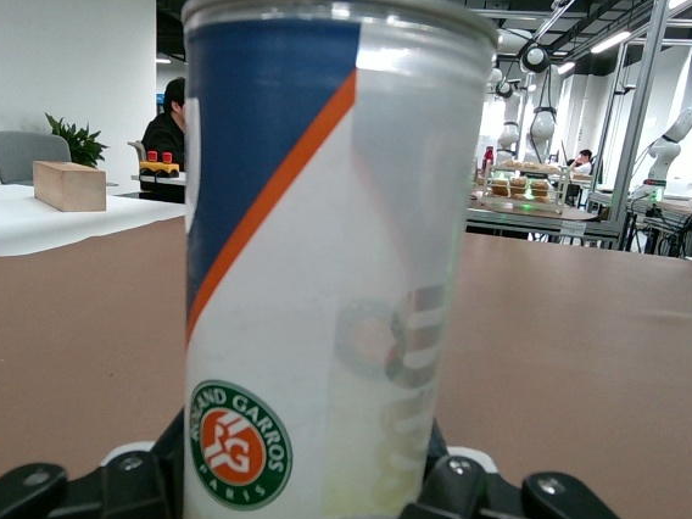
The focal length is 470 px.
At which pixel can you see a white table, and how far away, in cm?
(17,221), 89.5 cm

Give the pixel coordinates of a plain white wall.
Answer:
(43, 45)

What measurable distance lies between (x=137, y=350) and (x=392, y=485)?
354mm

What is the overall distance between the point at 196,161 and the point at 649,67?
6.230ft

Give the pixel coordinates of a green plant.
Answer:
(73, 141)

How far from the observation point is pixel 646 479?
0.965 ft

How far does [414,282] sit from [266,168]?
36mm

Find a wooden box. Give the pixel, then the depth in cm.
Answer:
[68, 185], 103.9 cm

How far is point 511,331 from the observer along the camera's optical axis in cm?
52.9

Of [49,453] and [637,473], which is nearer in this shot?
[49,453]

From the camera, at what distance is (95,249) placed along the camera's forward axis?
0.713m

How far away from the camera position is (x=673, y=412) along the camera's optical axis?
1.250 feet

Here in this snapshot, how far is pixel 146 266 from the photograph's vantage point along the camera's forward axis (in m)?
0.652

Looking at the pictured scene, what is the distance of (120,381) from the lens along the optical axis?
0.350m

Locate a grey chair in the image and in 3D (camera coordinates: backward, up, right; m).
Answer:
(20,152), at (-2.139, 0.494, -1.508)

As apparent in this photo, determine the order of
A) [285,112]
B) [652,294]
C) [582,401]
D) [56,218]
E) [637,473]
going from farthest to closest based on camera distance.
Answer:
1. [56,218]
2. [652,294]
3. [582,401]
4. [637,473]
5. [285,112]

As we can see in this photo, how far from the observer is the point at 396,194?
3.43 inches

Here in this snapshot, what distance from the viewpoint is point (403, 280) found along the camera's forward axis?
0.093 m

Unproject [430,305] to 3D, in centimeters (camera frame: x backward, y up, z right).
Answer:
(-9.9, -0.9, 1.8)

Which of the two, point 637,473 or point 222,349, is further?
point 637,473

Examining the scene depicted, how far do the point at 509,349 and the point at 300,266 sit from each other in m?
0.440

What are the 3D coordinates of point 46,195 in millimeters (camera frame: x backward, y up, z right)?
(-1117, 154, -721)
